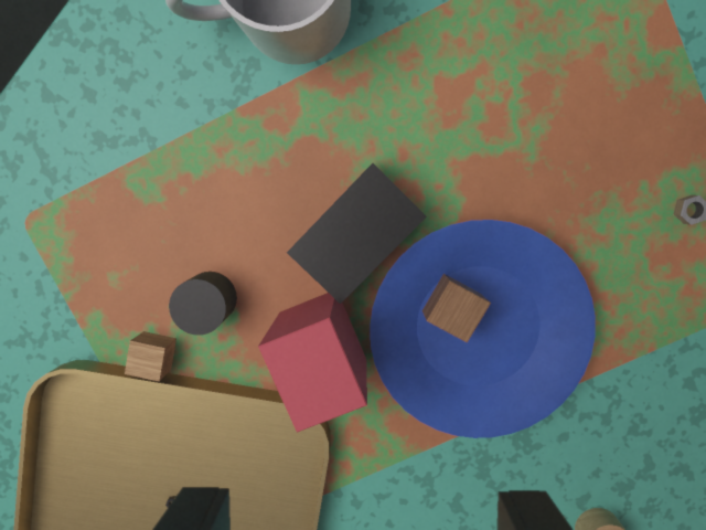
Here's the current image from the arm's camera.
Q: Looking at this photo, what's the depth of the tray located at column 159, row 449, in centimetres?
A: 45.8 centimetres
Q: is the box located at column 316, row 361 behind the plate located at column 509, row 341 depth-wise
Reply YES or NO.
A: NO
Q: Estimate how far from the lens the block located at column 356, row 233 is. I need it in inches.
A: 15.4 inches
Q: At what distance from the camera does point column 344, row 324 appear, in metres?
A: 0.402 metres
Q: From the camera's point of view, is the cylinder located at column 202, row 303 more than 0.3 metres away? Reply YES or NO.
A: YES
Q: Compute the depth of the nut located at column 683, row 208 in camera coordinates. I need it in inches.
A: 16.3 inches
